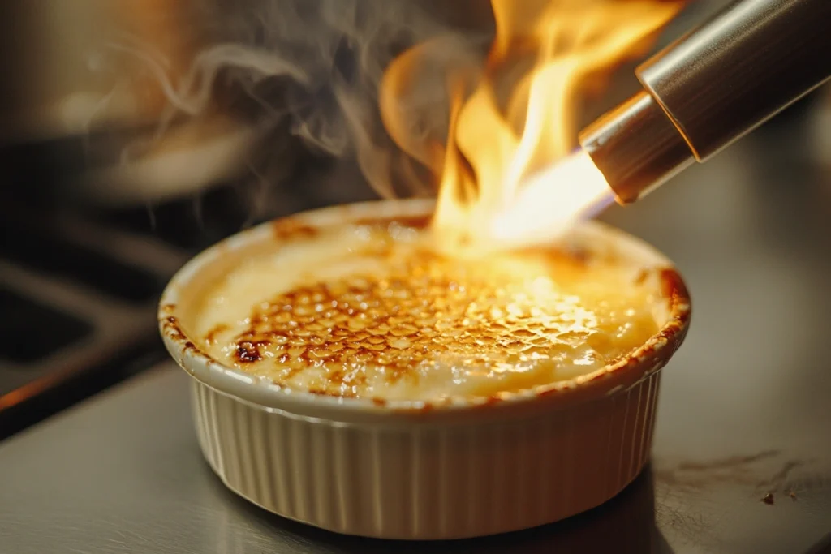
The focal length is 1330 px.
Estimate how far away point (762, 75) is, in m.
0.235
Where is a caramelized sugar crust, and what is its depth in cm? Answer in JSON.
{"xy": [440, 323], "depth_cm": 27.2}
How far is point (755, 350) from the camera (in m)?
0.317
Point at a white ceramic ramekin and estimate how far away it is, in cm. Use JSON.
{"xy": [420, 437], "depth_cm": 23.5}
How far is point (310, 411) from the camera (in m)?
0.235
